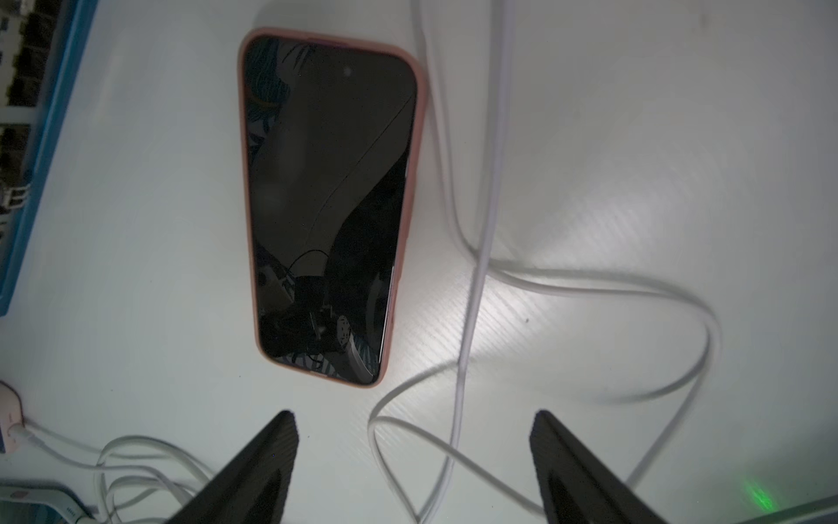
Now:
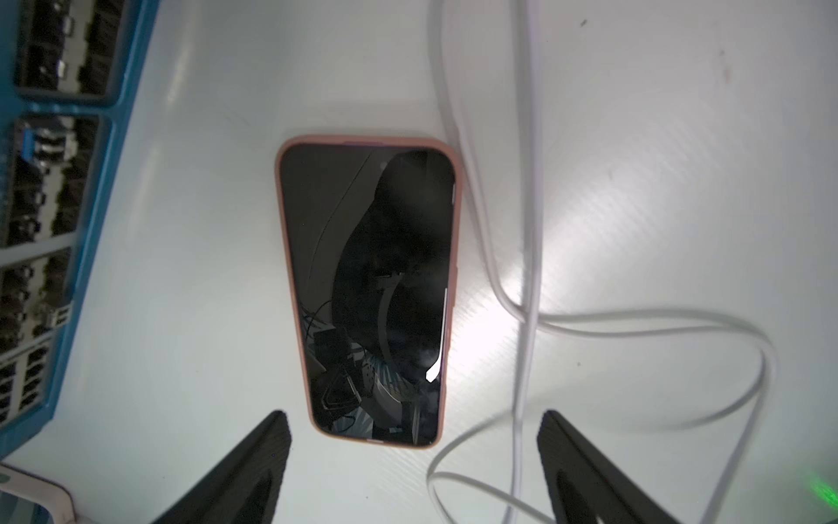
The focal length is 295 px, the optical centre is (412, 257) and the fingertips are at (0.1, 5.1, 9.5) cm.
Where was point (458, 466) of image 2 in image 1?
[401, 411]
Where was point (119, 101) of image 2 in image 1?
out of view
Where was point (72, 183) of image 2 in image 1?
[34, 51]
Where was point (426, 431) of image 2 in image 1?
[370, 370]
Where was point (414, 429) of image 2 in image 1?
[358, 367]
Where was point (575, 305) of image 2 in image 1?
[528, 255]
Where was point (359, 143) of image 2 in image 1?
[324, 42]
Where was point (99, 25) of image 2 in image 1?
out of view
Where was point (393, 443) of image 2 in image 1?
[337, 379]
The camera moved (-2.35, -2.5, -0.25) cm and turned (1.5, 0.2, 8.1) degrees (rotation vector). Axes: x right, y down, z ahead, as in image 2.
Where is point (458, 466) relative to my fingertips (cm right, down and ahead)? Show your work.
Match in image 1: (401, 411)
Lens distortion: small, but non-square pixels can throw off triangulation
Depth by eye ≈ 18.0 cm
Right of the camera ≈ 2.9 cm
Down from the camera ≈ 11.9 cm
From the fingertips = (right, down, depth) - fingertips = (2.9, 11.9, 18.0) - (0.1, 5.1, 9.5) = (2.8, 6.8, 8.5) cm
Between the fingers? no
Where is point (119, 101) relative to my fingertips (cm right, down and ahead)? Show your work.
Match in image 1: out of view, so can't triangulate
Depth by eye ≈ 12.3 cm
Right of the camera ≈ -12.3 cm
Down from the camera ≈ -6.1 cm
From the fingertips = (right, down, depth) - fingertips = (-12.3, -6.1, 12.3) - (0.1, 5.1, 9.5) = (-12.4, -11.2, 2.8) cm
Between the fingers? no
